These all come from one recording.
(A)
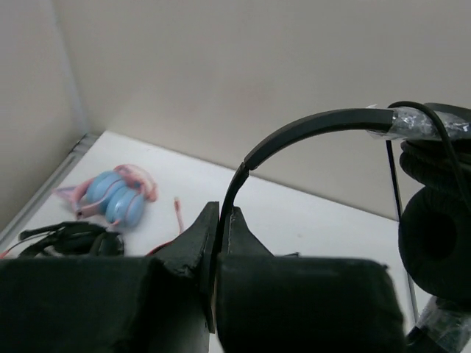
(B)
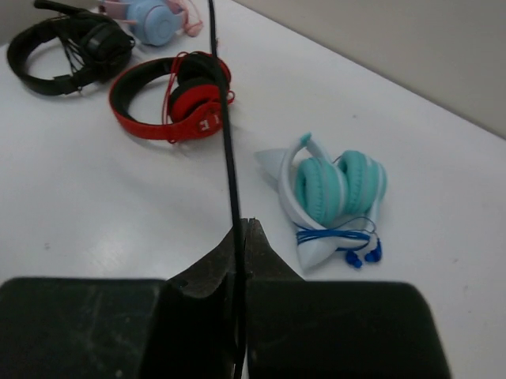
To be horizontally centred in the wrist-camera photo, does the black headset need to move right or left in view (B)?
right
